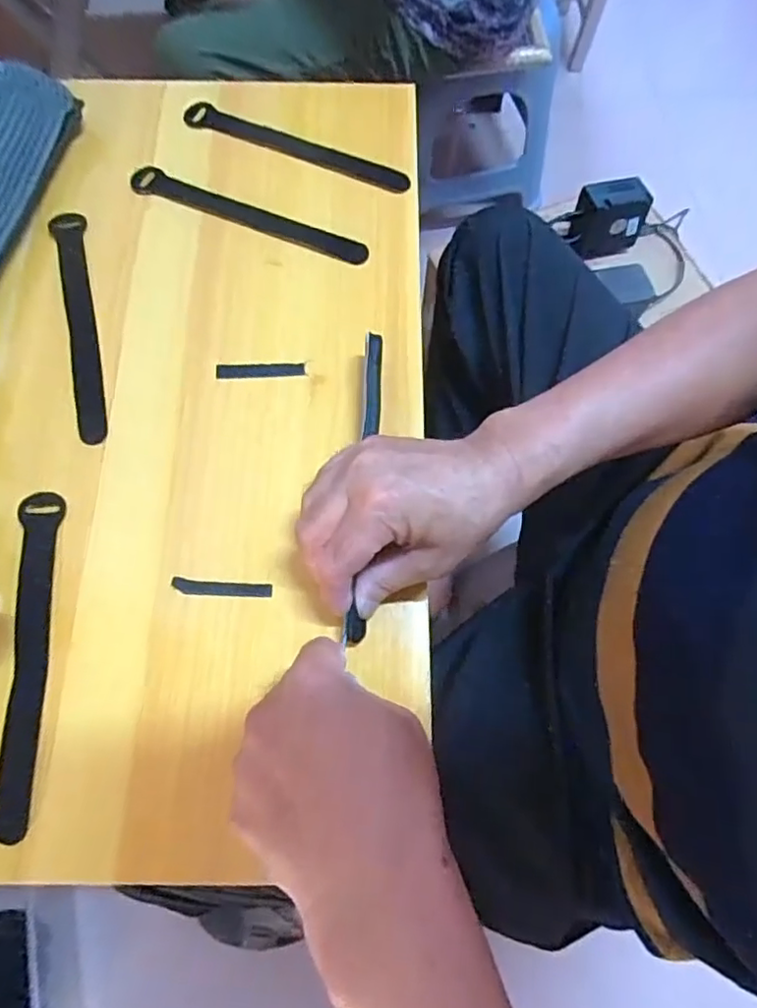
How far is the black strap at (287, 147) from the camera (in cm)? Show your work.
Endpoints: (185, 111), (410, 184)
Actual size ≈ 19.7 cm
Size in pixels = √((410 - 185)² + (184 - 111)²) = 237 px
Focal length ≈ 610 px
Distance from the camera = focal length · actual size / size in pixels = 610 · 19.7 / 237 = 50.7 cm
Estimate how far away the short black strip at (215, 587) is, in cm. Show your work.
Endpoints: (171, 585), (272, 593)
Actual size ≈ 6.2 cm
Size in pixels = √((272 - 171)² + (593 - 585)²) = 101 px
Distance from the camera = focal length · actual size / size in pixels = 610 · 6.2 / 101 = 37.4 cm
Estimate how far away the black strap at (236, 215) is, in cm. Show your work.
Endpoints: (132, 175), (368, 254)
Actual size ≈ 19.4 cm
Size in pixels = √((368 - 132)² + (254 - 175)²) = 249 px
Distance from the camera = focal length · actual size / size in pixels = 610 · 19.4 / 249 = 47.5 cm
